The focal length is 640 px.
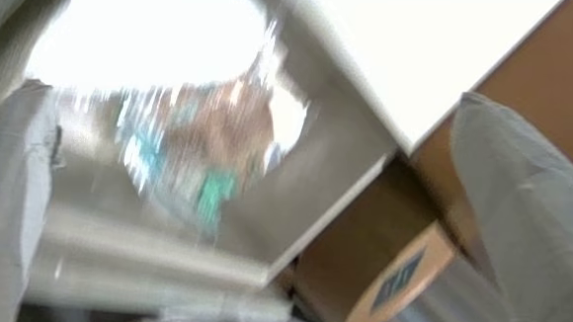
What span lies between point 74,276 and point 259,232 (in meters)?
0.482

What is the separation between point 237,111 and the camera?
0.767 metres

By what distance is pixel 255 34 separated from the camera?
666 millimetres

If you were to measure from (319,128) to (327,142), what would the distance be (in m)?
0.026

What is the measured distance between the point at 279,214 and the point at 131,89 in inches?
14.50

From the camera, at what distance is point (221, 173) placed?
83.3cm

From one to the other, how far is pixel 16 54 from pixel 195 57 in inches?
7.93

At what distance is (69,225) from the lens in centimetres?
52.4

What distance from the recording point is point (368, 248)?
50.16 inches

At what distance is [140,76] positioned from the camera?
63.1 cm

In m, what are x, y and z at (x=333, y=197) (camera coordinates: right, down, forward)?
(0.063, 0.051, 0.922)

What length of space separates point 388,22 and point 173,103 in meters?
0.280

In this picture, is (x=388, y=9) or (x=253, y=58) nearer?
(x=388, y=9)

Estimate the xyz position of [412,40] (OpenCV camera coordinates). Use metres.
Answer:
(0.110, -0.108, 0.590)

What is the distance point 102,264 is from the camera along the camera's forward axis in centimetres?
54.6

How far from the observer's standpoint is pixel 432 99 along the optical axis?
718 mm

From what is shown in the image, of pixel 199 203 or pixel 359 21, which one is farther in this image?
pixel 199 203

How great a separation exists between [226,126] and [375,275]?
0.590 metres

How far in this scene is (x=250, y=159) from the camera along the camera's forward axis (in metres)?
0.832

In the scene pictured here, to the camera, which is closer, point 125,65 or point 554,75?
point 125,65

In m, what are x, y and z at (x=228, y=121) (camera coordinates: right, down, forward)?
(-0.071, -0.047, 0.774)
